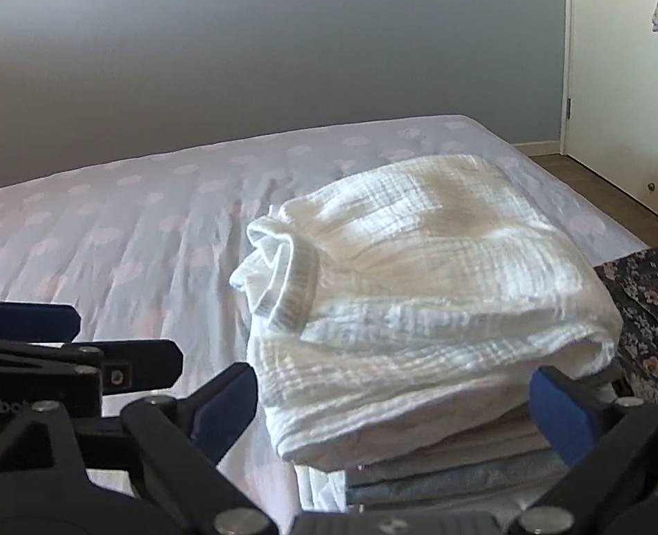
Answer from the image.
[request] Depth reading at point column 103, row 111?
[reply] 6.9 feet
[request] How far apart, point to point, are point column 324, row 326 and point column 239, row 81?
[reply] 6.6 feet
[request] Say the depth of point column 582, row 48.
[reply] 6.7 feet
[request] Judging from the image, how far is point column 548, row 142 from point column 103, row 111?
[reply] 7.1 feet
